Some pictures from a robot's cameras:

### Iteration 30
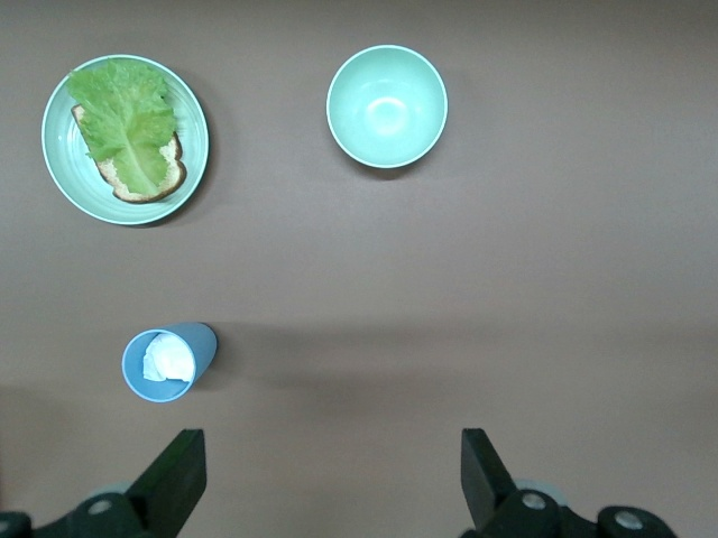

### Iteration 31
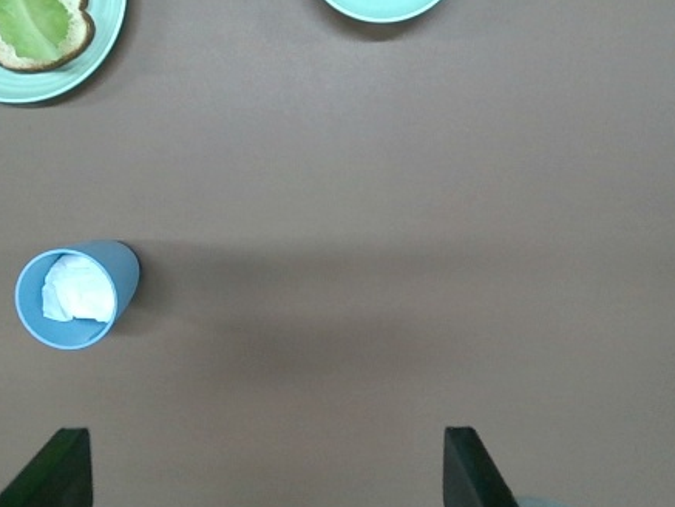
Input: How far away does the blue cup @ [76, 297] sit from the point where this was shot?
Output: 49.3 centimeters
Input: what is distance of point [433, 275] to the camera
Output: 56.7 centimeters
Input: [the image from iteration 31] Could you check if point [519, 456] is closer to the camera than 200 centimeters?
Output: yes
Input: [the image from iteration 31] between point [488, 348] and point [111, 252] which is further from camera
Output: point [488, 348]
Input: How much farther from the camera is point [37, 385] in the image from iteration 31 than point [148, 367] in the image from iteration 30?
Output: 8.2 centimeters
